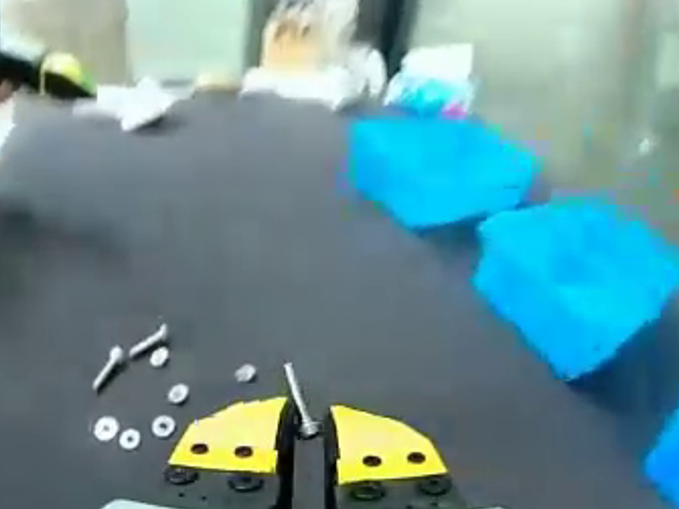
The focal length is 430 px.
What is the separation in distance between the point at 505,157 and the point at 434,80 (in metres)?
0.261

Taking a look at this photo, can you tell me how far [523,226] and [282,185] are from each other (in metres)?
0.212

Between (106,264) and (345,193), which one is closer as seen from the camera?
(106,264)

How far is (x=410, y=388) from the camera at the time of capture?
0.220 meters

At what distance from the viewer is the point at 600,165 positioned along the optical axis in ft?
1.633

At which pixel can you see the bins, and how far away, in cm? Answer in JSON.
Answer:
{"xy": [576, 280], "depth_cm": 32.3}

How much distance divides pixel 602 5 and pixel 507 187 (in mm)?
324

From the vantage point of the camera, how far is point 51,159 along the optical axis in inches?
13.99

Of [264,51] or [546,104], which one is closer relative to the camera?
[546,104]

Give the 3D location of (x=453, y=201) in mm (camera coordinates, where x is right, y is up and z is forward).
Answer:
(97, 43, 355)

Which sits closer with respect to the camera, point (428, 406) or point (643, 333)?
point (428, 406)

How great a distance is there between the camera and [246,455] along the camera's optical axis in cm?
8.1

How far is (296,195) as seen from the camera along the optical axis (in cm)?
37.4

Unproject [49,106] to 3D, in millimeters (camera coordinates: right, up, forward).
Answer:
(-411, 199, 480)

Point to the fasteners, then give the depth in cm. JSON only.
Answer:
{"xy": [179, 394], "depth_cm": 18.9}

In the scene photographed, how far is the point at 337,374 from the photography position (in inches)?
8.69

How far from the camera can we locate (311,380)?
0.214m

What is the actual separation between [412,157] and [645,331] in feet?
0.958

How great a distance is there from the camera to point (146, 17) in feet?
4.483
